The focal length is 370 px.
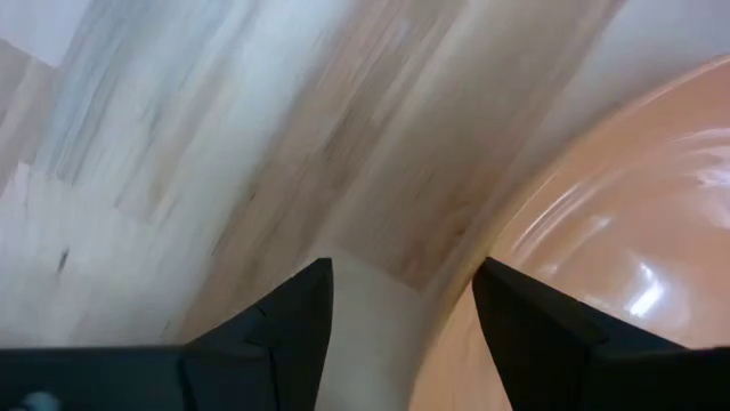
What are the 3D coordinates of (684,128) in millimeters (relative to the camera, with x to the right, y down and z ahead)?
(117, -30, 135)

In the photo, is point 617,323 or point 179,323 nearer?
point 617,323

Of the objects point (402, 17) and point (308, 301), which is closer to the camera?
point (308, 301)

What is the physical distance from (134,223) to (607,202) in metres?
0.169

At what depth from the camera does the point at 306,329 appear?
0.075 meters

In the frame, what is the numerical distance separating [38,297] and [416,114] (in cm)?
14.5

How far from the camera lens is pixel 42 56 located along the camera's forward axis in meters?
0.109

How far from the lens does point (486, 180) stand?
0.138 meters

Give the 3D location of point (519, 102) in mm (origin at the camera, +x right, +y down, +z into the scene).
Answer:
(54, -39, 132)

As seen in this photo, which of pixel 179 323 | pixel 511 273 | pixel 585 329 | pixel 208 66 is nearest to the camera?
pixel 585 329

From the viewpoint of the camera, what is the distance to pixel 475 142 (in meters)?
0.134

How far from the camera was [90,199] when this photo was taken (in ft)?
0.396

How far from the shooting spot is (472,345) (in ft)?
0.474

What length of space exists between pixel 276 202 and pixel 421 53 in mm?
71

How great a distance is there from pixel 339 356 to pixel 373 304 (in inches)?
1.03

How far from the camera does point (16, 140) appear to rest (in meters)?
0.113

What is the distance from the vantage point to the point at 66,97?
11.2 cm
